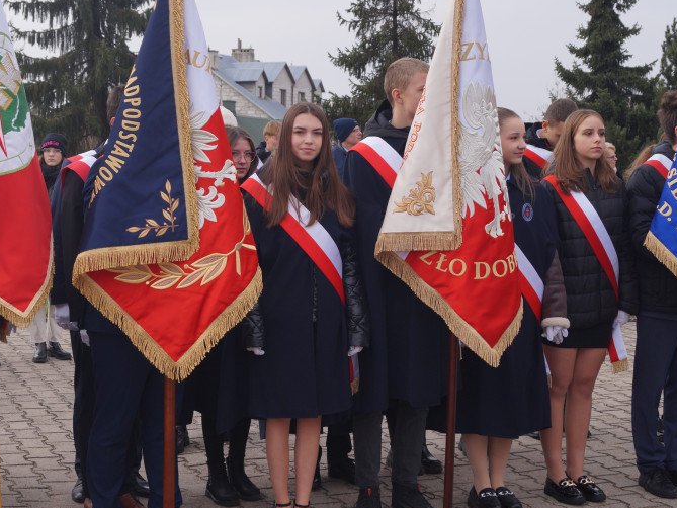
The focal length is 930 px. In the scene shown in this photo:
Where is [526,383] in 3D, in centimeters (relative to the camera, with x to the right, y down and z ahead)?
(96, 66, 484)

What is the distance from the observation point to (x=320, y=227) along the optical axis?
14.5 ft

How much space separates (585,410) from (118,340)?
2.67 meters

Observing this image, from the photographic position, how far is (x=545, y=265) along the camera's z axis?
5.04m

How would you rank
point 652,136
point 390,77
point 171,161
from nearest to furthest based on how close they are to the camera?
1. point 171,161
2. point 390,77
3. point 652,136

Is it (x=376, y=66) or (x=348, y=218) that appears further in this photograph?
(x=376, y=66)

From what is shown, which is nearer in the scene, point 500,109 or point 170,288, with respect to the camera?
point 170,288

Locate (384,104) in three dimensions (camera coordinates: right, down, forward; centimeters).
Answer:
(24, -78, 487)

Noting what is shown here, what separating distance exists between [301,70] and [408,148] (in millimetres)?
58533

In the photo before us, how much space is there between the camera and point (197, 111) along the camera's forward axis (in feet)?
13.8

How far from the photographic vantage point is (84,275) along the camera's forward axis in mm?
4092

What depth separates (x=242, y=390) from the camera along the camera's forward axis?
14.9ft

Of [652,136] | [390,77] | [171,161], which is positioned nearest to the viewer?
[171,161]

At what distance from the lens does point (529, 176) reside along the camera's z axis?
16.7 ft

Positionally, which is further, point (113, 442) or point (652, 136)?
point (652, 136)

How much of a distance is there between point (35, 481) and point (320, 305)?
2158mm

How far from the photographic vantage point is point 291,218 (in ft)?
14.4

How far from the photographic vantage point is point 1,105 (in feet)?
13.6

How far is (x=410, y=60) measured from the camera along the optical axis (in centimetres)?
487

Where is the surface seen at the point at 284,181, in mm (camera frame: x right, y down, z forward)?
(-257, -347, 4430)

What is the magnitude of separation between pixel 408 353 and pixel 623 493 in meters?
1.75

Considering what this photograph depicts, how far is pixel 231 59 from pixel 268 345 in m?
53.5

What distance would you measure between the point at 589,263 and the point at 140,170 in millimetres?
2531
